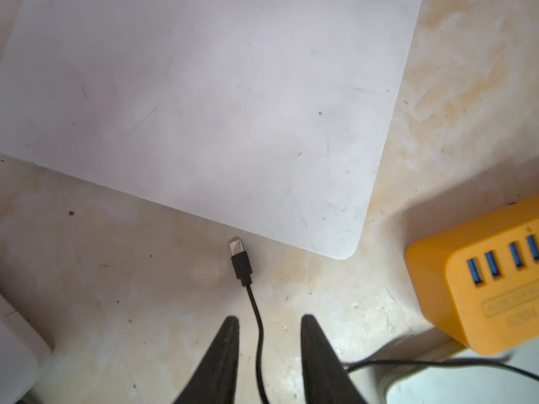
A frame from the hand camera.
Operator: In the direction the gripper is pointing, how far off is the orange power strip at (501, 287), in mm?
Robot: 16 millimeters
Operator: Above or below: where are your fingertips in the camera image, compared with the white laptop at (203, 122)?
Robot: below
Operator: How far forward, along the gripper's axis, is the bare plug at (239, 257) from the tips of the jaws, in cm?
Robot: 3.8 centimeters
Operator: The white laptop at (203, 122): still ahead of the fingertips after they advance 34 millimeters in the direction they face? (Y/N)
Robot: Y
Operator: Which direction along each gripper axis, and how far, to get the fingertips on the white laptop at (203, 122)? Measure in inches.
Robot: 1.3 inches left; 2.6 inches up; 2.6 inches forward
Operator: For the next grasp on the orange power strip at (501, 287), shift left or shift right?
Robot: right
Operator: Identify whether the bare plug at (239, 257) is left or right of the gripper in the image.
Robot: left
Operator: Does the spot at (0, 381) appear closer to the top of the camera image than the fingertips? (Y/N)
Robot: N
